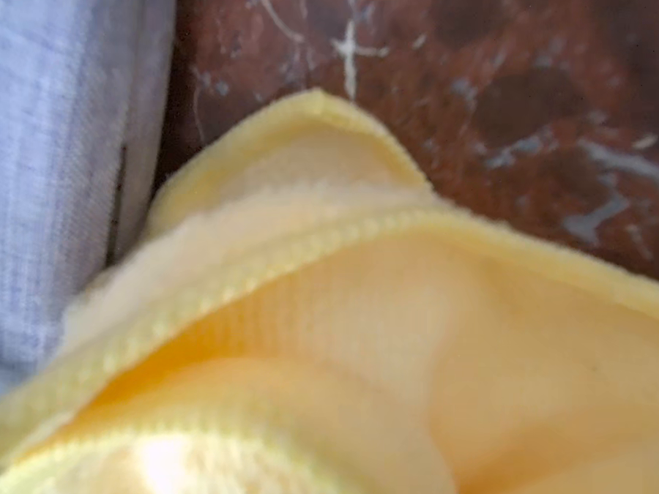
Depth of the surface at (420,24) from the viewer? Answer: About 7.7 centimeters from the camera.
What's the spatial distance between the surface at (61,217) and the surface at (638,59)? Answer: Looks like 8.7 centimeters.
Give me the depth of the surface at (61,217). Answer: Roughly 7.8 centimeters from the viewpoint.
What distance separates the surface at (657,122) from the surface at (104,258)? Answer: Looks like 9.0 centimeters.
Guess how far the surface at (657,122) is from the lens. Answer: That's 7.1 centimeters.
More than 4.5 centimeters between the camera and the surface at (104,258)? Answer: yes
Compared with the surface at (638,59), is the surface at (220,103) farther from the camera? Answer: yes
